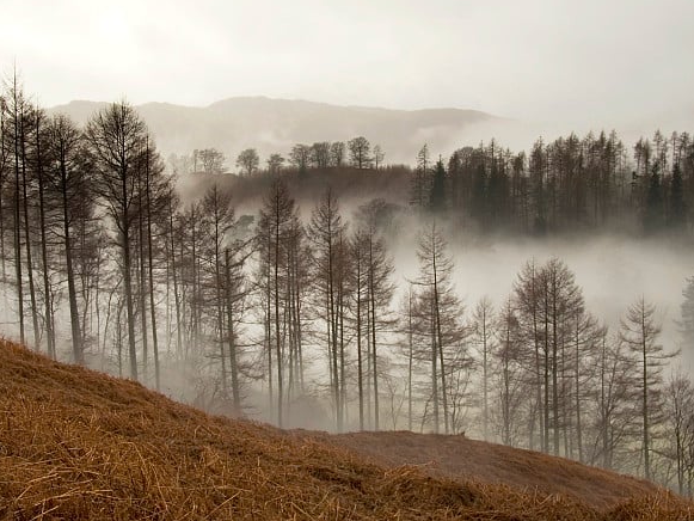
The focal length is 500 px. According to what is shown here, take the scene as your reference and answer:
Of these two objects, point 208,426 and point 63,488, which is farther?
point 208,426

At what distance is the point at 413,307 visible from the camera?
117ft

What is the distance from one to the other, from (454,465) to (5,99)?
22750 millimetres

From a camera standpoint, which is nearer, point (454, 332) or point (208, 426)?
point (208, 426)

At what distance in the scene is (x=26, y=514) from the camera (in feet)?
10.3

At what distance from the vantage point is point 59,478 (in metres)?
3.64

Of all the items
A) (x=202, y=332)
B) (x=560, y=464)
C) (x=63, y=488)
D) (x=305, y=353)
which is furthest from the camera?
(x=305, y=353)

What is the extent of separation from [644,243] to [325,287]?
222ft

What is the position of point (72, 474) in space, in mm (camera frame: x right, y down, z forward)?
(-2224, 1737, 3848)

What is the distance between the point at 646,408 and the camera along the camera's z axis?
31035 mm

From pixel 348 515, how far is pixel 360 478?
3.99ft

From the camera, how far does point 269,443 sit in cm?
767

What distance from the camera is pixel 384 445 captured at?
1522 centimetres

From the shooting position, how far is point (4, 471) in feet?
11.5

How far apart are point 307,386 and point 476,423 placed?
13.3m

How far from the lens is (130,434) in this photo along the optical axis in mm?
6333

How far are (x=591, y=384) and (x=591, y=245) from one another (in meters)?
49.2

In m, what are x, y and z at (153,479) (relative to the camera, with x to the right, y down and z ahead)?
(-1.71, 1.94, 4.27)

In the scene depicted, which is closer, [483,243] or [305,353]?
[305,353]

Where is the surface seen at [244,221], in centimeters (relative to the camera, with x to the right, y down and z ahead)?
(-1398, -524, 6661)

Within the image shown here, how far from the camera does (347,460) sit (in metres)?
7.03

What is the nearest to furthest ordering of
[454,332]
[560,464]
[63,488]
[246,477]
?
[63,488]
[246,477]
[560,464]
[454,332]

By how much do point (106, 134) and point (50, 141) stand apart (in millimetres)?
2431
